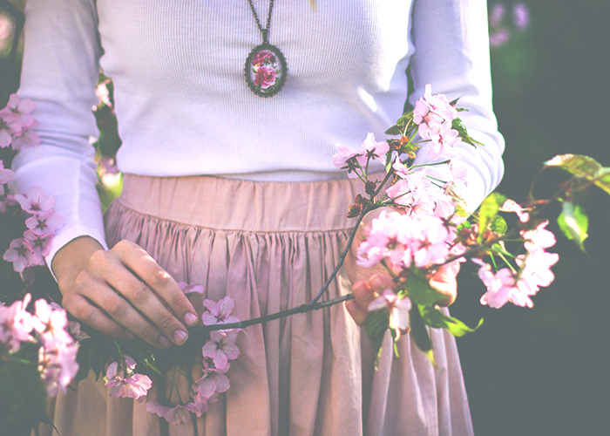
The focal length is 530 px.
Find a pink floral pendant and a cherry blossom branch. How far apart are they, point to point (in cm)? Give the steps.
Pink floral pendant: at (266, 70), depth ≈ 45.1 cm
Cherry blossom branch: at (274, 315), depth ≈ 37.4 cm
Gap in the image plane ≈ 19.5 cm
Depth gap = 45.1 - 37.4 = 7.7 cm
Total distance = √(gap in the image plane² + depth gap²) = √(19.5² + 7.7²) = 21.0 cm
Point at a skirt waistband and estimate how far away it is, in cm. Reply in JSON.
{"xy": [242, 202], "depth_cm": 47.0}
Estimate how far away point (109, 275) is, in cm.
40.2
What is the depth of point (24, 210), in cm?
45.6
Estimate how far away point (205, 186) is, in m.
0.477
